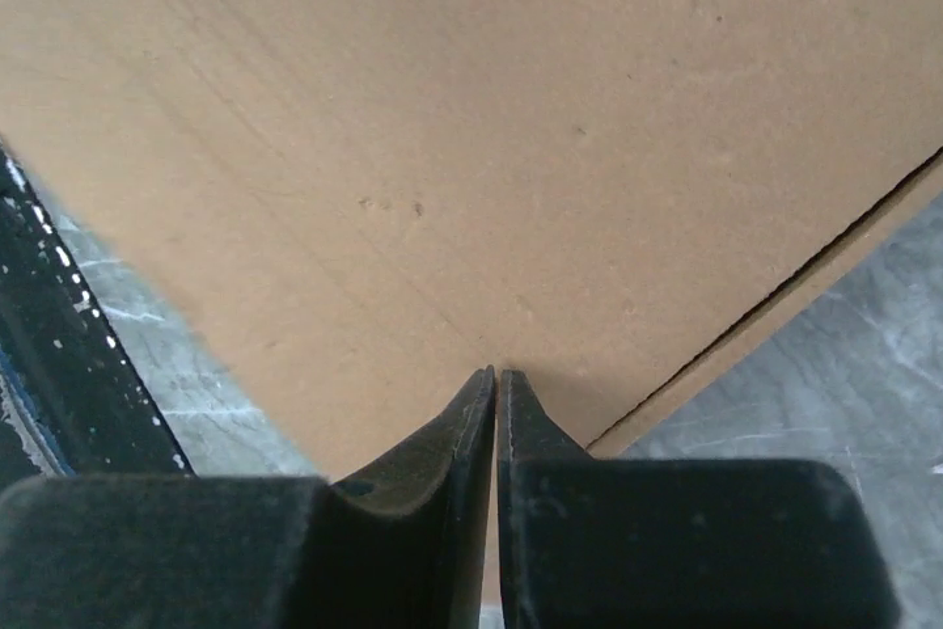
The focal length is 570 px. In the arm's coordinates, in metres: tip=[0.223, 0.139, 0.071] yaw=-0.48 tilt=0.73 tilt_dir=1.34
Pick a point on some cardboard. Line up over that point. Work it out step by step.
Cardboard: at (419, 189)
Spot straight below the gripper: (502, 379)
Error right in the picture: about -0.021 m
Error up in the picture: about 0.050 m
Picture right, in the arm's axes = (cos(yaw), sin(yaw)) = (cos(-0.48), sin(-0.48)) = (0.887, -0.462)
Picture up, in the arm's axes = (-sin(yaw), cos(yaw)) = (0.462, 0.887)
Move = error right * picture right + error up * picture up = -0.021 * (0.887, -0.462) + 0.050 * (0.462, 0.887) = (0.004, 0.054) m
Goal = tip + move = (0.223, 0.139) + (0.004, 0.054) = (0.227, 0.193) m
Distance to move = sqrt(0.004^2 + 0.054^2) = 0.054 m
Lined up already (within 0.02 m)? 0.054 >= 0.02, so no
